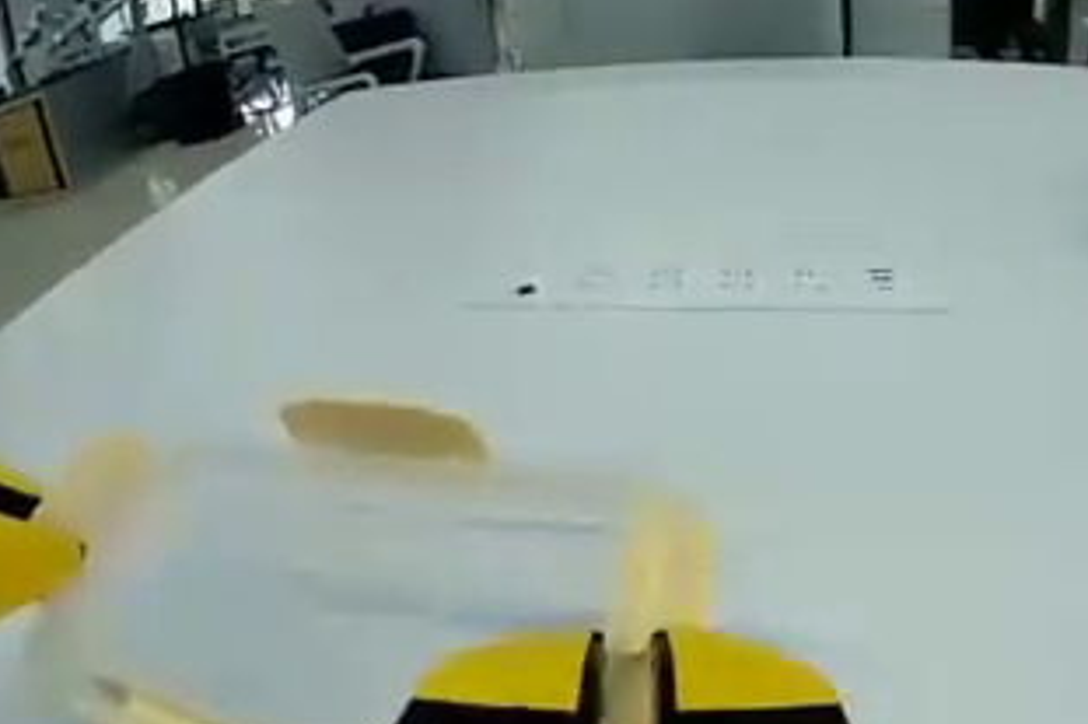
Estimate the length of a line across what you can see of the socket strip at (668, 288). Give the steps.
Real span ~ 25.9 cm
Edge pixels: (498, 288), (928, 288)
Apparent span = 928 - 498 = 430 px
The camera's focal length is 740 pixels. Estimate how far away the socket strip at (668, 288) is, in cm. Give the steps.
Depth = focal length * real span / apparent span = 740 * 25.9 / 430 = 44.6 cm
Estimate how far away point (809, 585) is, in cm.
23.4
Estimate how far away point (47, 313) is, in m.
0.509
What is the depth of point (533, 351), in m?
0.387
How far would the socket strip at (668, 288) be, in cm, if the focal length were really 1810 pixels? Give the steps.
Depth = focal length * real span / apparent span = 1810 * 25.9 / 430 = 109.0 cm
